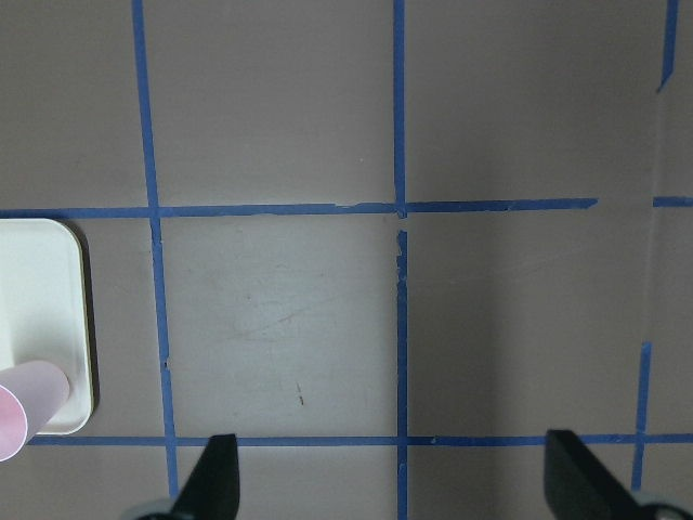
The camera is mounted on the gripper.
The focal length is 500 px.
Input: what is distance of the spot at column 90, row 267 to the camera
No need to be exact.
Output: 50 centimeters
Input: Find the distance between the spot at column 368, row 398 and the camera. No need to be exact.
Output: 51 centimeters
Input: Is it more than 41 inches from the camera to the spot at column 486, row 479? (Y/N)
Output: N
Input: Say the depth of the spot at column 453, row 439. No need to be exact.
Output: 52 centimeters
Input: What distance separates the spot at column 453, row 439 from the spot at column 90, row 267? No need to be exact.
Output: 40 centimeters
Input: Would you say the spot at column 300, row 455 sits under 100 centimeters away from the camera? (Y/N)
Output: Y
